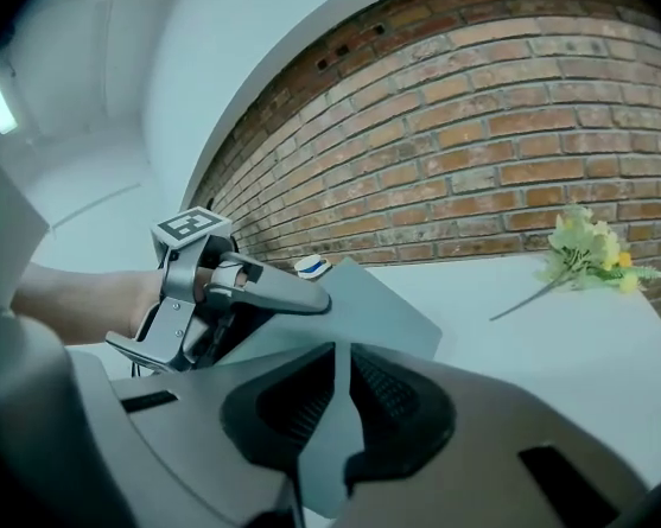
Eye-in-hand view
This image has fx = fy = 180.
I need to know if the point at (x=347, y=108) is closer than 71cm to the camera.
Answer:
yes
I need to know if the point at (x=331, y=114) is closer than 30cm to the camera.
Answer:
no
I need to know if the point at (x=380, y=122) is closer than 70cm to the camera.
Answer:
yes
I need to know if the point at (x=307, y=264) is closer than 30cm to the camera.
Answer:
no
